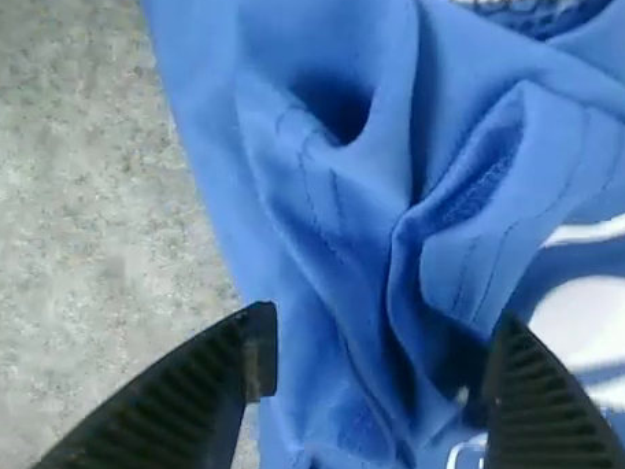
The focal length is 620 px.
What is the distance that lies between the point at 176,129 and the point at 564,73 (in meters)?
0.09

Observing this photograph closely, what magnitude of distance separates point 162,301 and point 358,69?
0.311 feet

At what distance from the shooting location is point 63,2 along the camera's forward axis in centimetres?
14.1

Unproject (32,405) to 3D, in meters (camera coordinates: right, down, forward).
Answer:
(-0.096, 0.058, 0.214)

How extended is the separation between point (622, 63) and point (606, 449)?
80 millimetres

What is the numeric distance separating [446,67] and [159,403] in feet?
0.27

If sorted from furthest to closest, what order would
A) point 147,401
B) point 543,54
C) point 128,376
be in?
point 128,376
point 543,54
point 147,401

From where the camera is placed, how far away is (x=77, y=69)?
5.87 inches

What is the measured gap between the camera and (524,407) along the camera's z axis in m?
0.10

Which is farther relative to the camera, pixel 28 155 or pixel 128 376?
pixel 128 376

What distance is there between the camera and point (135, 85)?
0.15 metres

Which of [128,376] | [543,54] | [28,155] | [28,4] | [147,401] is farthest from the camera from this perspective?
[128,376]

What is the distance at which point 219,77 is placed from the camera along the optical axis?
0.14 metres

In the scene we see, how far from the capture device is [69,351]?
199 millimetres

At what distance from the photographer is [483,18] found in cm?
11.9

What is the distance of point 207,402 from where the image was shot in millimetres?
101

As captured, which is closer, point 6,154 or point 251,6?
point 251,6

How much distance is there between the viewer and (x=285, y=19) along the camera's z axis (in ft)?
0.42

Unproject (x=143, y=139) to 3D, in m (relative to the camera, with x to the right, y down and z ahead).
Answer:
(-0.043, -0.024, 0.157)

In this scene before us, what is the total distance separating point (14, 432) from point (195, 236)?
4.46 inches

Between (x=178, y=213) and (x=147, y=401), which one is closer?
(x=147, y=401)

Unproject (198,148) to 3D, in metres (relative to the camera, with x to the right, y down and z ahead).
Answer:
(-0.027, -0.021, 0.148)

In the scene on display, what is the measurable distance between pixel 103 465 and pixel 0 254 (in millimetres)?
117
